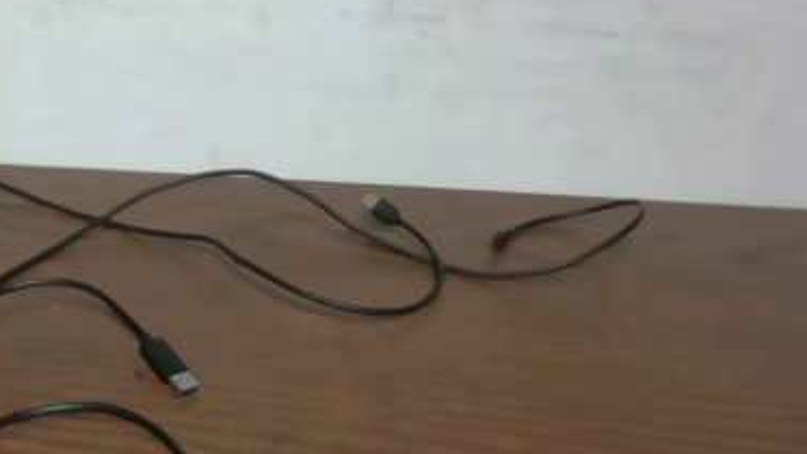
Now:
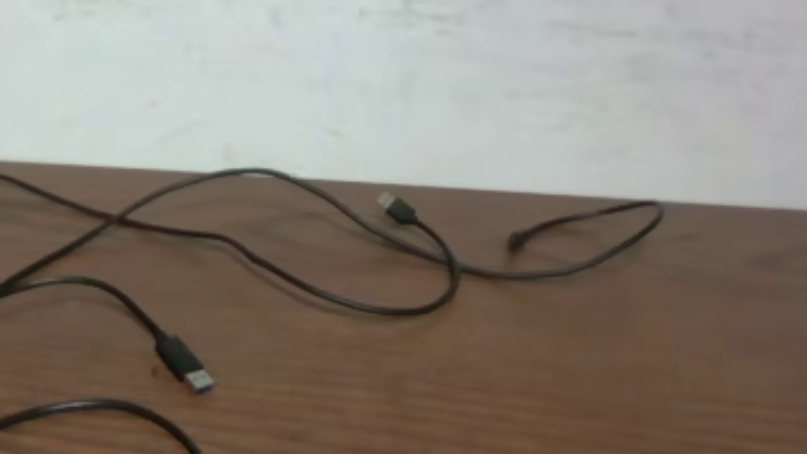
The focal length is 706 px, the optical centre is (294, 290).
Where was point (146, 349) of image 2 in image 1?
[130, 351]
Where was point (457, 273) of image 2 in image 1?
[442, 273]
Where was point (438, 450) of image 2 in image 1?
[422, 449]
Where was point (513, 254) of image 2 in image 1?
[498, 253]
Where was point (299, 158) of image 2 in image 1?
[283, 159]
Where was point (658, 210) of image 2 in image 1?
[640, 209]
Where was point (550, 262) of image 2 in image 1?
[534, 261]
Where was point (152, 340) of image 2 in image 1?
[136, 342]
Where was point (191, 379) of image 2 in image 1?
[175, 381]
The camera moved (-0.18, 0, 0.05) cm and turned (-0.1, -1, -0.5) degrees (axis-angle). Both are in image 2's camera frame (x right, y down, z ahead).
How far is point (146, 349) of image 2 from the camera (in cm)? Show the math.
In image 1: (130, 351)
Lens distortion: small
Without the rotation = (130, 351) rotated by (0.1, 1, 0.5) degrees = (142, 348)
Disparity in x = 142 − 146 = -4 px, too small to triangulate
Estimated depth ≈ 40.0 cm
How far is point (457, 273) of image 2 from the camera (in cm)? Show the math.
In image 1: (442, 273)
Lens distortion: small
Without the rotation = (442, 273) rotated by (0.1, 1, 0.5) degrees = (455, 273)
Disparity in x = 455 − 457 = -2 px, too small to triangulate
Estimated depth ≈ 48.8 cm
